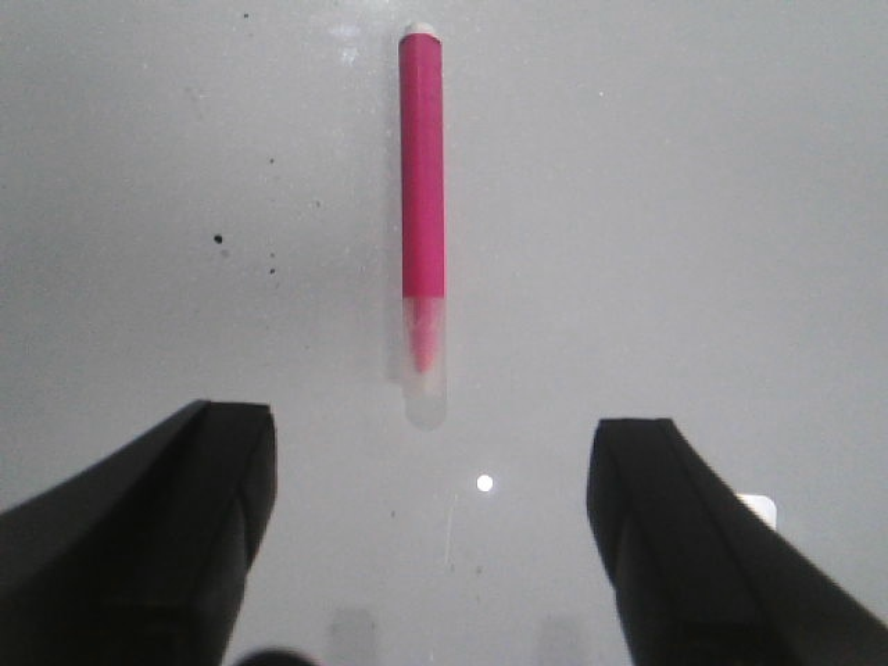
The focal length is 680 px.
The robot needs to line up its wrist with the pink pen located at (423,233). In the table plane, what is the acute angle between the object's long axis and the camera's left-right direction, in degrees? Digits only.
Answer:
89
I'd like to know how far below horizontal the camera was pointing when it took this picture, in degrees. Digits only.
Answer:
88
